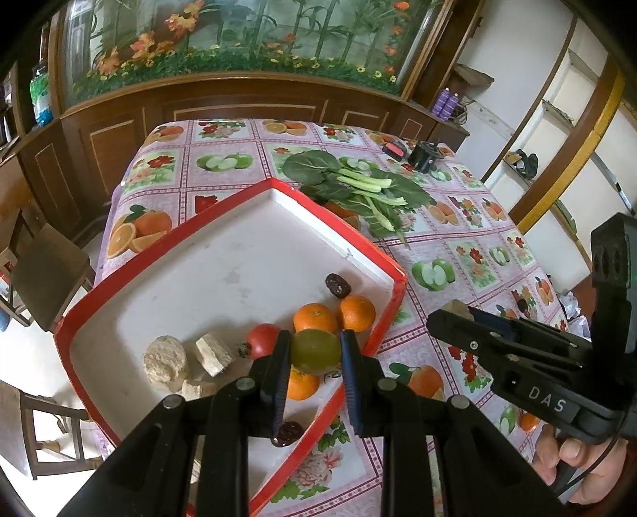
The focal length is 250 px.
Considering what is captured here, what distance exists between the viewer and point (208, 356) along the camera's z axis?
0.153 metres

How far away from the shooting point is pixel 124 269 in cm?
16.1

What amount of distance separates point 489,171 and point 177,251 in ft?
5.159

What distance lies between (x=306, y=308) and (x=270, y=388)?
0.123 m

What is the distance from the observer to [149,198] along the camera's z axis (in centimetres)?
24.2

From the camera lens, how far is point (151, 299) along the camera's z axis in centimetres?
18.2

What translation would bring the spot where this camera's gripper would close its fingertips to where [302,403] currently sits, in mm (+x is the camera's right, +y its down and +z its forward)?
(-10, 69, 45)

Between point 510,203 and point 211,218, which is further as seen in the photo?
point 510,203

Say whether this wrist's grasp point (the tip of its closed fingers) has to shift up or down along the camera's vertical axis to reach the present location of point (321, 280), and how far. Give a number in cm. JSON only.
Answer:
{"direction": "up", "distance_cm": 2.8}

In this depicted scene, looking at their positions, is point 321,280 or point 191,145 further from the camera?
point 191,145

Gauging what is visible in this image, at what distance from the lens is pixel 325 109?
1.040m

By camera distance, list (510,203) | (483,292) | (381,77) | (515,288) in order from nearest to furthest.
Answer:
(483,292)
(515,288)
(381,77)
(510,203)

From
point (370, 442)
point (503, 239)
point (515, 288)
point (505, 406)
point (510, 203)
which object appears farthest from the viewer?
point (510, 203)

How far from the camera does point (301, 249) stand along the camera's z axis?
10.40 inches

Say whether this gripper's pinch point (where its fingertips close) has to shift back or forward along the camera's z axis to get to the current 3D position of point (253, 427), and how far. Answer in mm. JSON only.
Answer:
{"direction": "back", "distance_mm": 65}

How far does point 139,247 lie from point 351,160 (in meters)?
0.375

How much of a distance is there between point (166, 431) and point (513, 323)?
0.206m

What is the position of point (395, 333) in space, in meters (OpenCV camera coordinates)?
(0.085, 0.062, 0.243)

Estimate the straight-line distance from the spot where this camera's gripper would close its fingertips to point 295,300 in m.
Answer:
0.099

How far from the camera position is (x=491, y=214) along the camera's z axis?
1.565ft

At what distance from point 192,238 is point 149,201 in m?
0.098

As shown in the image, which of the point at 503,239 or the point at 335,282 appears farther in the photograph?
the point at 503,239

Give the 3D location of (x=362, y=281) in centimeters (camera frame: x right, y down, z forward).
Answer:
(5.2, 0.8, 26.5)

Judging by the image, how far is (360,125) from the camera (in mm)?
1207

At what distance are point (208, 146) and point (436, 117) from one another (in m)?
1.462

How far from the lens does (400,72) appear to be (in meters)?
0.971

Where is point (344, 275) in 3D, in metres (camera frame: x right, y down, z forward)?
(0.032, 0.001, 0.262)
